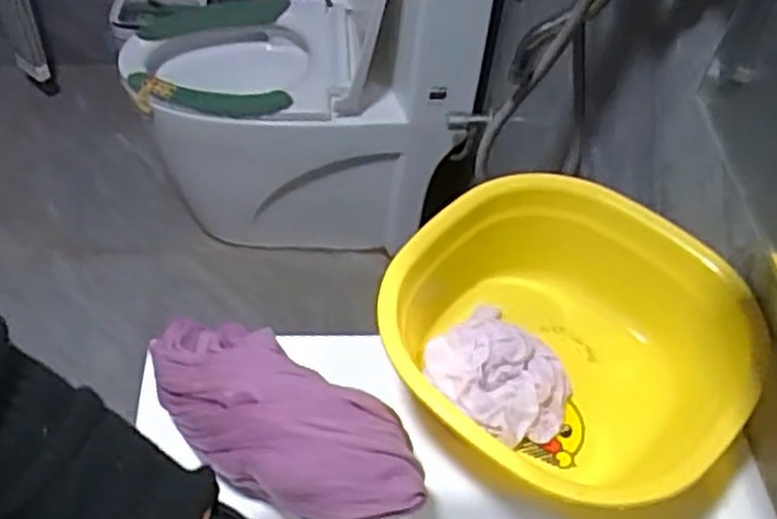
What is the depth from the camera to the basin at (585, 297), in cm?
63.1
